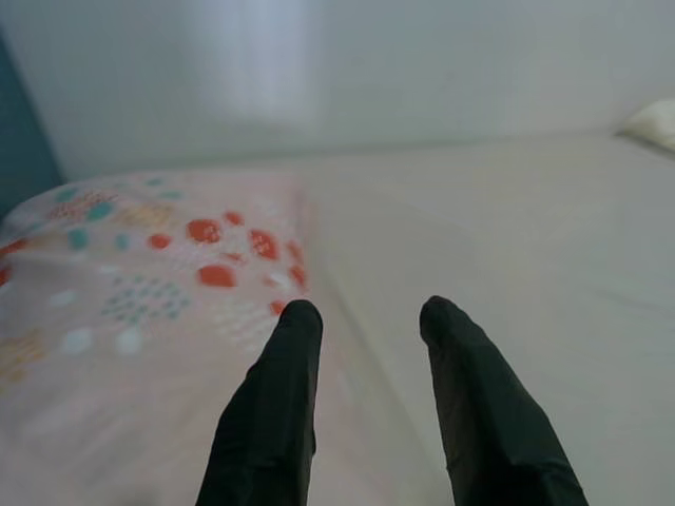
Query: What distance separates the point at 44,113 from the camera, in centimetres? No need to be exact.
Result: 72 centimetres
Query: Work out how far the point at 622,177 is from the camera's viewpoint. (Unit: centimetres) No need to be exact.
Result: 85 centimetres
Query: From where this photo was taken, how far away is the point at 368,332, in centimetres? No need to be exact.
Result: 51 centimetres
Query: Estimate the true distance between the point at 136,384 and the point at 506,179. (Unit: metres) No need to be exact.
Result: 0.74 metres
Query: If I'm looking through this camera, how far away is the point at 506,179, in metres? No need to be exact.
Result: 0.82 metres
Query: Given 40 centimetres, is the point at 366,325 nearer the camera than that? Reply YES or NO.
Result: NO
